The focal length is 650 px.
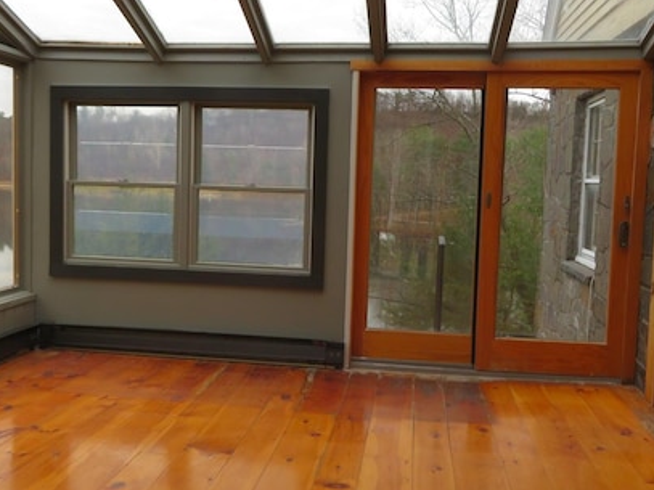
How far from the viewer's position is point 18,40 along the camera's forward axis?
440 cm

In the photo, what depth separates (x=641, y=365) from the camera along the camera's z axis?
13.6 ft

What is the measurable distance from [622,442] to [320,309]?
2.05m

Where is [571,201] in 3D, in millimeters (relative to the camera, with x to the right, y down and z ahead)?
(1601, -286, 4313)

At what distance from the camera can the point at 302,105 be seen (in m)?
4.49

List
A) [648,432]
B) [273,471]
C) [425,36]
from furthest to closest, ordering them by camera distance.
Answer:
[425,36], [648,432], [273,471]

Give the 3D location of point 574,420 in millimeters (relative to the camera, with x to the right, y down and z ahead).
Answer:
(1359, 962, 3634)

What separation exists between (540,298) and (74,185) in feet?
11.1

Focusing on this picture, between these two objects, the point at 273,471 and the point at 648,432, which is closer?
the point at 273,471

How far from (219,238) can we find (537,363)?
2.35 meters

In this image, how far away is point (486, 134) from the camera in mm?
4312

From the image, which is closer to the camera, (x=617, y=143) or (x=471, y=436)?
(x=471, y=436)

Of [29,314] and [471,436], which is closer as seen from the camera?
[471,436]

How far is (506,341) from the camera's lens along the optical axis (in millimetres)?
4377

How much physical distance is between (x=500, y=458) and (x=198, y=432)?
148 cm

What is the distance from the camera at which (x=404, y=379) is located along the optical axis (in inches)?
170

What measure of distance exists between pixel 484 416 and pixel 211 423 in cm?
150

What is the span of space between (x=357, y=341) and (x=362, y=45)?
202 cm

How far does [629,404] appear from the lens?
392 cm

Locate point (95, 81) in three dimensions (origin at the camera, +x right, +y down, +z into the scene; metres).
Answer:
(-1.66, -1.18, 4.63)

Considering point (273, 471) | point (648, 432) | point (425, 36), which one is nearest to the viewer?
point (273, 471)

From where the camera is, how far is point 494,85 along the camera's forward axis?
428 centimetres

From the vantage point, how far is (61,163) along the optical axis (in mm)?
4684
